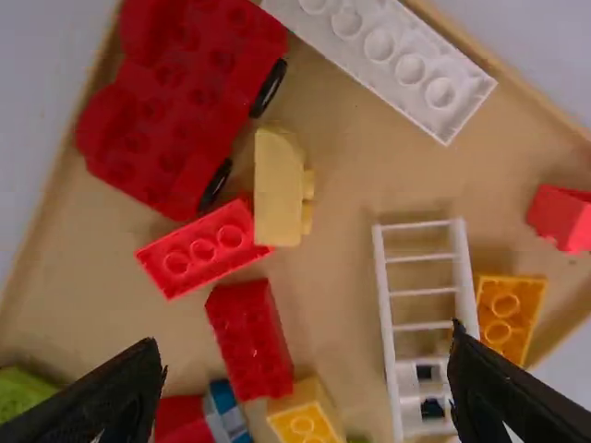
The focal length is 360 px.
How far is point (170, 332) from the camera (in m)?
0.21
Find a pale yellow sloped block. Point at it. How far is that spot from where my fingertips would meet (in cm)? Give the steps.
Where the fingertips would meet: pixel (305, 355), depth ≈ 9.5 cm
Pale yellow sloped block: pixel (279, 185), depth ≈ 14.9 cm
Forward = object depth - fingertip depth = 14.9 - 9.5 = 5.4 cm
Right of the fingertips ≈ -1.0 cm
Down from the fingertips ≈ -5.1 cm
Distance = sqrt(forward^2 + right^2 + down^2) = sqrt(5.4^2 + (-1.0)^2 + (-5.1)^2) = 7.5 cm
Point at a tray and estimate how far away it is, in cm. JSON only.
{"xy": [342, 185], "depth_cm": 18.1}
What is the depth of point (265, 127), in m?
0.14
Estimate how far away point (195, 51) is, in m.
0.14
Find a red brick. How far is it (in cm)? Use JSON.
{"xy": [205, 247], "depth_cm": 17.9}
